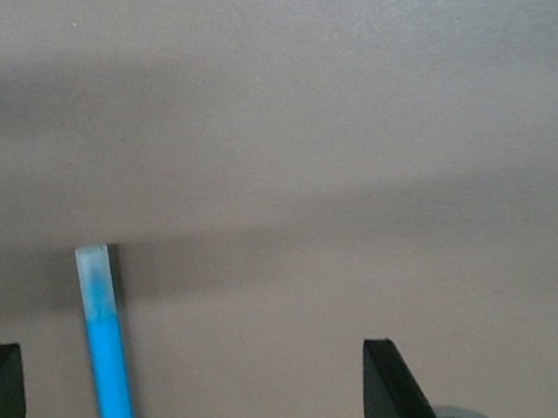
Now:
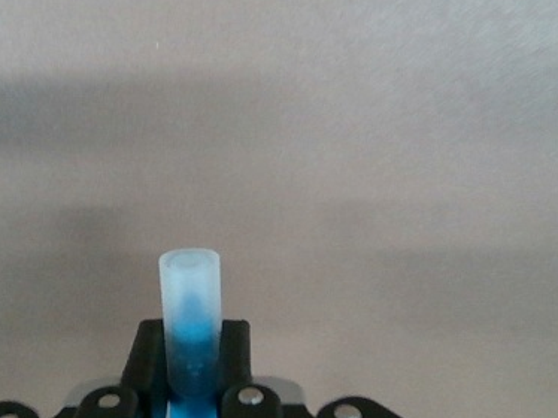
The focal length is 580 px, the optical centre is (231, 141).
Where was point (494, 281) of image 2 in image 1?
[384, 200]
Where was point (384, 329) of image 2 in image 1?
[297, 250]
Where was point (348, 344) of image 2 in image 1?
[268, 266]
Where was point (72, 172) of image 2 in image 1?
[11, 144]
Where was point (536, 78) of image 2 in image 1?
[402, 25]
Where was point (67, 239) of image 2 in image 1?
[14, 203]
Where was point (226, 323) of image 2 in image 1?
on the gripper
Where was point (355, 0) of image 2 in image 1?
out of view
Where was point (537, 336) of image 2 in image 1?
[424, 242]
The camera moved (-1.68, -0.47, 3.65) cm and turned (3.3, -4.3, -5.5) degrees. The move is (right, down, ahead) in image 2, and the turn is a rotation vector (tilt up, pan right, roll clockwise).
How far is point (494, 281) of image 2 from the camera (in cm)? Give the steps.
In image 1: (384, 200)
Lens distortion: small
With the camera's turn undone = (384, 200) rotated by (-3.3, 4.3, 5.5) degrees = (425, 253)
Parallax in x = 425 - 494 = -69 px
Pixels from centre = 425 - 231 = 194 px
Depth = (focal length × move right - pixels from centre × move ahead) / parallax = (580 × (-1.68) - 194 × 3.65) / (-69) = (-974.4 - 708.1) / (-69) = -1682.5 / (-69) = 24.4 cm
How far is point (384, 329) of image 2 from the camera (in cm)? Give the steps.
In image 1: (297, 250)
Lens distortion: small
With the camera's turn undone = (297, 250) rotated by (-3.3, 4.3, 5.5) degrees = (330, 294)
Parallax in x = 330 - 384 = -54 px
Pixels from centre = 330 - 231 = 99 px
Depth = (focal length × move right - pixels from centre × move ahead) / parallax = (580 × (-1.68) - 99 × 3.65) / (-54) = (-974.4 - 361.35) / (-54) = -1335.75 / (-54) = 24.7 cm
